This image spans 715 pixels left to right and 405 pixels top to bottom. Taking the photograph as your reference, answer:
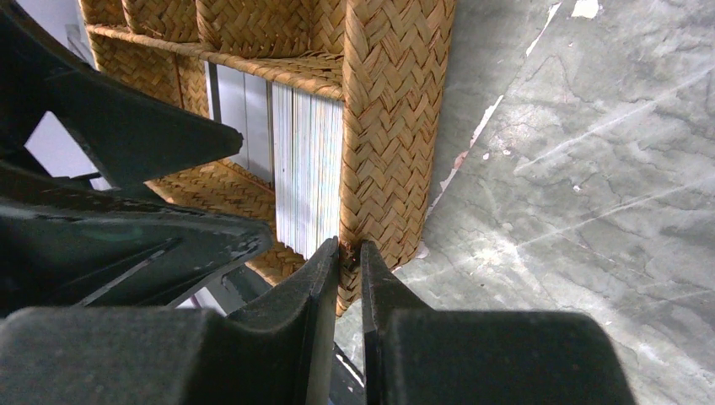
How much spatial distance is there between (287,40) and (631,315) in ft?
0.620

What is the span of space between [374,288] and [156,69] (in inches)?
11.59

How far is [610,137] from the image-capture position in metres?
0.123

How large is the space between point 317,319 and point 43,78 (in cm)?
18.3

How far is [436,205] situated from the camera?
0.179 m

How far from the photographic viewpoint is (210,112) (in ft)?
0.942

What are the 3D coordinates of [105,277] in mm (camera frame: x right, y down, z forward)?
(-88, 26, 123)

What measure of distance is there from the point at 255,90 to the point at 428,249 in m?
0.150

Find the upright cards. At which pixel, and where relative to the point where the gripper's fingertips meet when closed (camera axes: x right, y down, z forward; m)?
(308, 161), offset (-0.017, -0.035, 0.003)

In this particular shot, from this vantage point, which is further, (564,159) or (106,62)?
(106,62)

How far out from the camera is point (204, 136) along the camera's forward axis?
0.207 metres

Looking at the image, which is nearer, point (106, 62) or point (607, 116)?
point (607, 116)

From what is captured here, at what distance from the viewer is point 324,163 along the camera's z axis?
0.478 feet

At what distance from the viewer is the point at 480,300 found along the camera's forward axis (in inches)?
7.06

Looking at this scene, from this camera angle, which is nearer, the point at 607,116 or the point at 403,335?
the point at 403,335

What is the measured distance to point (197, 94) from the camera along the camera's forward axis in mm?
294

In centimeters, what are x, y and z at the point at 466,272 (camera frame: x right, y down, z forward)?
(5.0, 3.5, 17.9)

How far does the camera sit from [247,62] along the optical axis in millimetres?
145
